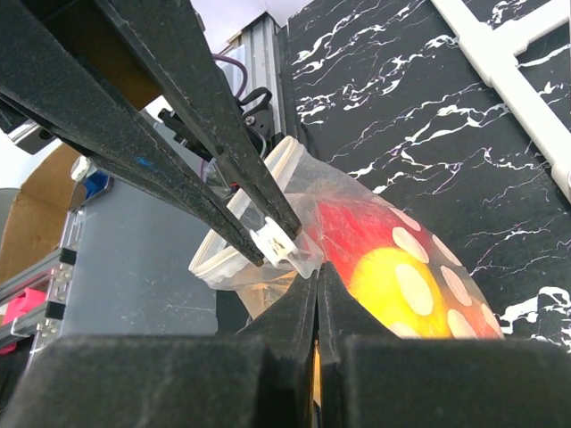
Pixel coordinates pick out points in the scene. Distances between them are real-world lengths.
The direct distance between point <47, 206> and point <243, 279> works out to 133.0 centimetres.
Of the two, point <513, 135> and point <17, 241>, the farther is point <17, 241>.
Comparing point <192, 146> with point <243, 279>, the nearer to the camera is point <243, 279>.
